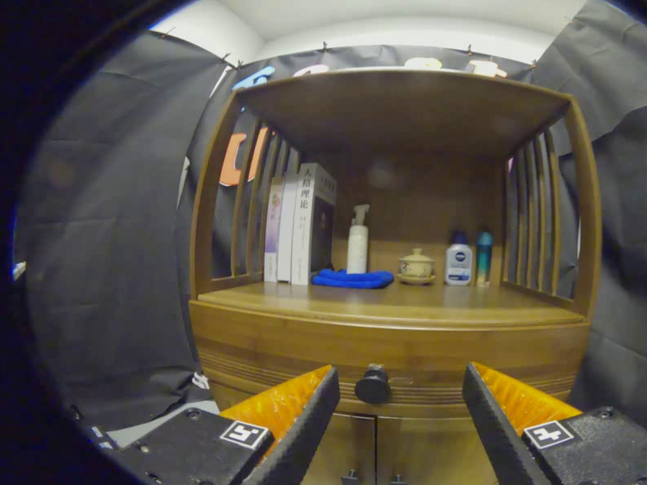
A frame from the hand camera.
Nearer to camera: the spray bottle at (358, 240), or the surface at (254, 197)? The surface at (254, 197) is closest.
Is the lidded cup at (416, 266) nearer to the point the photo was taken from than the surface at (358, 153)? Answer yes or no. yes
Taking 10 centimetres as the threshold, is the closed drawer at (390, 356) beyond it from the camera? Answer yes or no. yes
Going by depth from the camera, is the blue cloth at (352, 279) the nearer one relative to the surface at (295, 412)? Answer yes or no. no
